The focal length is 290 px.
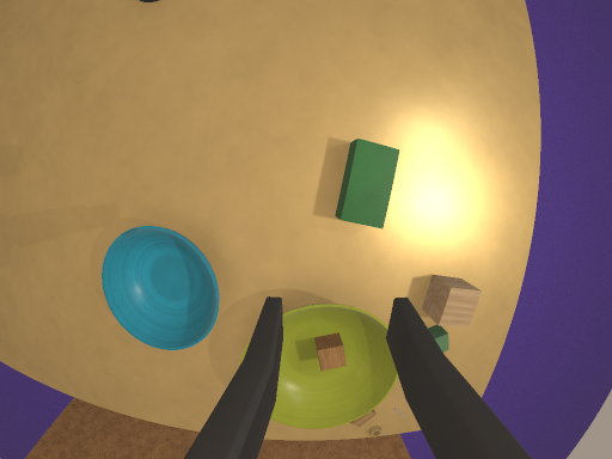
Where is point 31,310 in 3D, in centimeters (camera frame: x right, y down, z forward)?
(-47.7, 14.0, 32.2)

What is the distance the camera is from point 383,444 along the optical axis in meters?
0.676

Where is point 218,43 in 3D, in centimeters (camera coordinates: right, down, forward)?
(-10.6, -22.5, 28.5)

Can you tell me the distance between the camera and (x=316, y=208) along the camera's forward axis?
0.327m

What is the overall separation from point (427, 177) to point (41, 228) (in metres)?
0.555

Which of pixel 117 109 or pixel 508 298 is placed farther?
pixel 508 298

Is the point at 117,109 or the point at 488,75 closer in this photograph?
the point at 117,109

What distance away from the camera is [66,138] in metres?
0.287

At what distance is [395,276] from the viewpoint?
349 mm

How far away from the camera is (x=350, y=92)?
1.008ft

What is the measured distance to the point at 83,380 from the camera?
349 mm

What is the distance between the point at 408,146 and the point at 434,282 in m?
0.176

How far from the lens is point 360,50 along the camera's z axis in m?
0.298

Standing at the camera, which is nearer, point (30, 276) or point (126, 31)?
point (126, 31)

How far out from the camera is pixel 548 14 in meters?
1.058

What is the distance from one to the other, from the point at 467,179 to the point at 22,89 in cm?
70.0

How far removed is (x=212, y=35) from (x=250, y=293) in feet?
1.063
